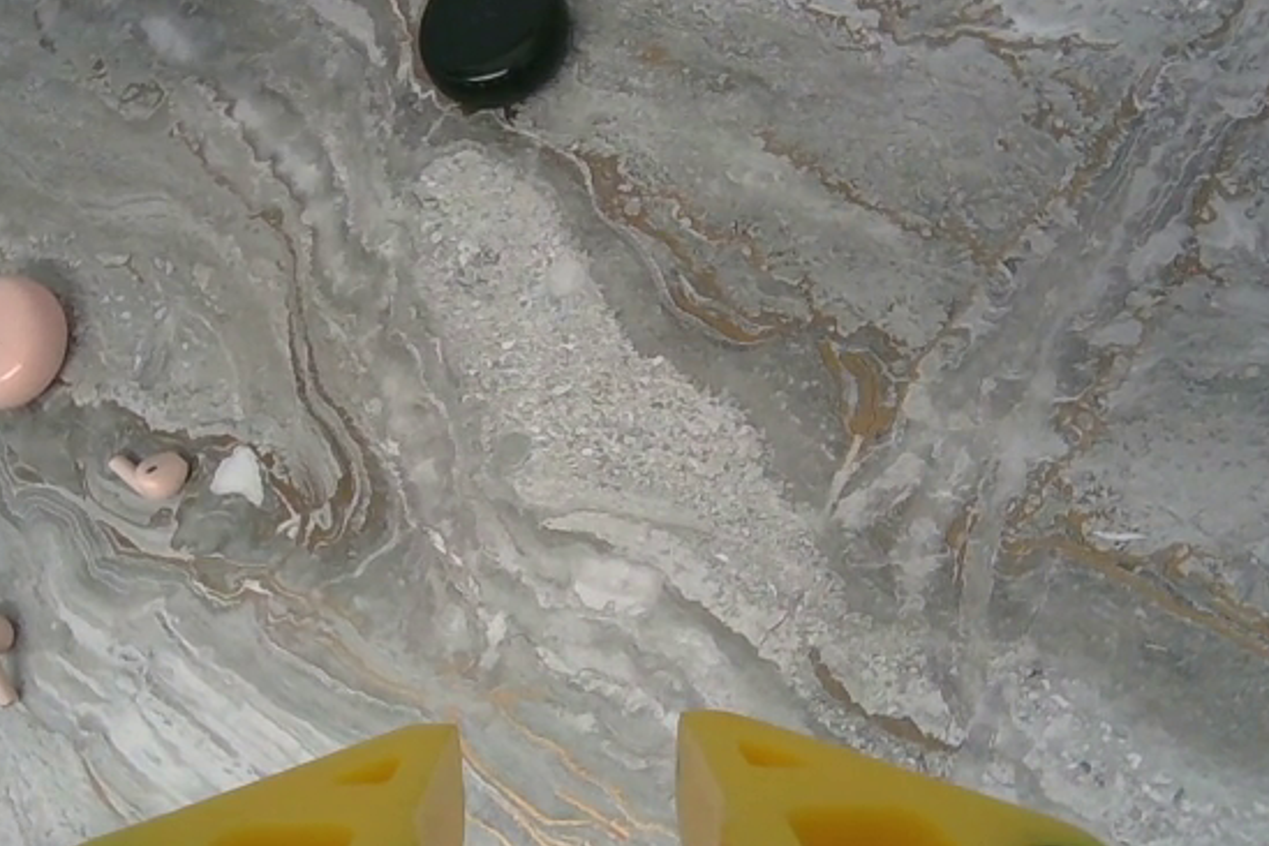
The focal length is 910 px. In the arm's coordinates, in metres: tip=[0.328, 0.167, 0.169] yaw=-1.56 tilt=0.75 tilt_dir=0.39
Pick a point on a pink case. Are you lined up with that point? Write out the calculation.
Pink case: at (3, 338)
Spot straight below the gripper: (761, 686)
Offset right in the image: about -0.254 m
Offset up in the image: about 0.121 m
Image right, in the arm's axes = (cos(yaw), sin(yaw)) = (cos(-1.56), sin(-1.56)) = (0.011, -1.000)
Image up, in the arm's axes = (-sin(yaw), cos(yaw)) = (1.000, 0.011)
Move = offset right * image right + offset up * image up = -0.254 * (0.011, -1.000) + 0.121 * (1.000, 0.011) = (0.118, 0.255) m
New position = tip + move = (0.328, 0.167) + (0.118, 0.255) = (0.446, 0.422) m
Distance to move = sqrt(0.118^2 + 0.255^2) = 0.281 m
Lined up (within 0.02 m)? 0.281 >= 0.02, so no
